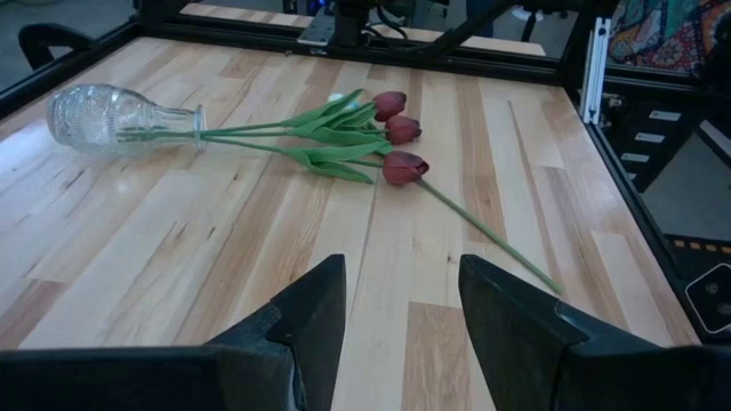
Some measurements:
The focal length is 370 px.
**Is 0.13m more than the distance from the fingertips to the maroon tulip at pixel (404,166)?**
no

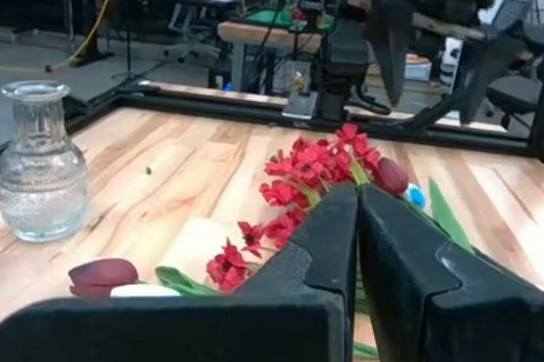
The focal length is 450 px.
**Is 0.4m more than the distance from the fingertips to the maroon tulip at pixel (98,275)?**
yes

